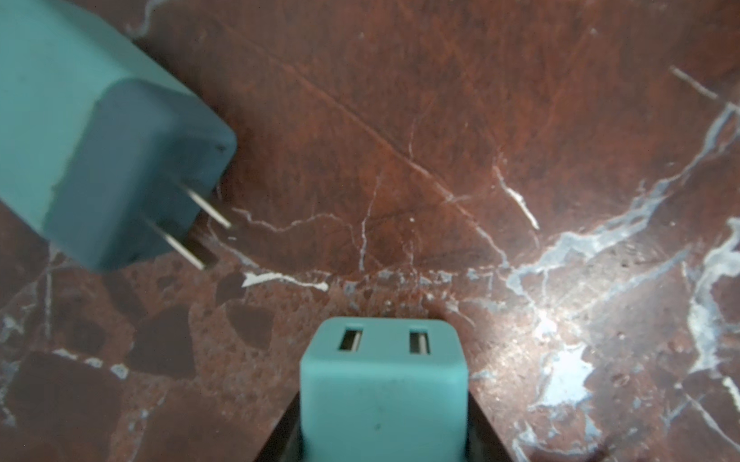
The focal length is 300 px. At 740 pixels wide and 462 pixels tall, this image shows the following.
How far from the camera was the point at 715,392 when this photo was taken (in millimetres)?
83

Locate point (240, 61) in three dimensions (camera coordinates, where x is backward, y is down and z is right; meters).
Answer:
(-0.084, -0.042, -0.034)

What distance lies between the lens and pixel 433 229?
8.5 cm

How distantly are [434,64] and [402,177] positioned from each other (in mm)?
28

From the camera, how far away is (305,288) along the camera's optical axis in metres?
0.094

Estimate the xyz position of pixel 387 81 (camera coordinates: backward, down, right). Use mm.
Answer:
(-79, -37, 5)

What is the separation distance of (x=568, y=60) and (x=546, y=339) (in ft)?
0.235

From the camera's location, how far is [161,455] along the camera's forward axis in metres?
0.116

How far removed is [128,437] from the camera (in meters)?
0.117

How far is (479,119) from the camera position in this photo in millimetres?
78

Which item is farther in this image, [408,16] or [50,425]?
[50,425]

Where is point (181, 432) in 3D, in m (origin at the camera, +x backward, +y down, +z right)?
(-0.113, 0.068, -0.068)

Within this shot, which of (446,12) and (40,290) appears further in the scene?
(40,290)

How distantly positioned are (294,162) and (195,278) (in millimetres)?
48

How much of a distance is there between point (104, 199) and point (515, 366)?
11.3 centimetres

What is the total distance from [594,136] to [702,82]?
2.6cm

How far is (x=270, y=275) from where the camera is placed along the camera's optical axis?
0.095m

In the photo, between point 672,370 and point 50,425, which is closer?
point 672,370

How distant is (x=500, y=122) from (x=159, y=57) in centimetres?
9.3

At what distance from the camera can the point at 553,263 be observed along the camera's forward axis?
3.25 inches

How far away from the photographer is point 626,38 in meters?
0.070
